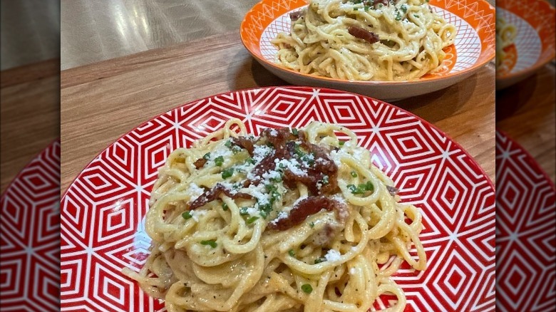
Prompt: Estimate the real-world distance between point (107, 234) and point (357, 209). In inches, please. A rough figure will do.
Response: about 6 inches

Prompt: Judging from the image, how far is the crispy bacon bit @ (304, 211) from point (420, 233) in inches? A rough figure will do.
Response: about 3 inches

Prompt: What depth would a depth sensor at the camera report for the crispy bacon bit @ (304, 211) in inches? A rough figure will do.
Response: about 14 inches

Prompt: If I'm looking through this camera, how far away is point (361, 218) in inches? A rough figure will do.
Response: about 14 inches

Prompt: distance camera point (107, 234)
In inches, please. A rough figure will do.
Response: about 15 inches

